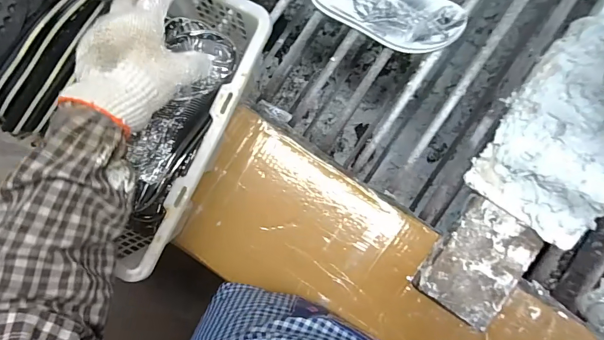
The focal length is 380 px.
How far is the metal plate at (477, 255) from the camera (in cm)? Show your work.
Edges: (510, 214), (445, 309)
Actual span ≈ 16.7 cm
Span in the image = √((510 - 445)² + (309 - 214)²) = 115 px
Depth = focal length × actual span / span in the image = 380 × 16.7 / 115 = 55.2 cm
